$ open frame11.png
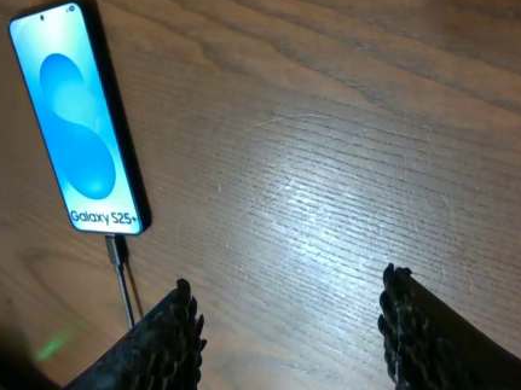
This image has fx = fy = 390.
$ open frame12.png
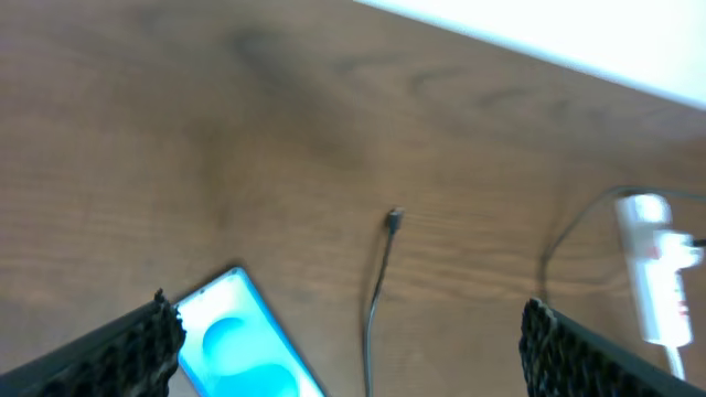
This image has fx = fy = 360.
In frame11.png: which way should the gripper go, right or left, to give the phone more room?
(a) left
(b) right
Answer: (b) right
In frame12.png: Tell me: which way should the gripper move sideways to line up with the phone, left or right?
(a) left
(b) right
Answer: (a) left
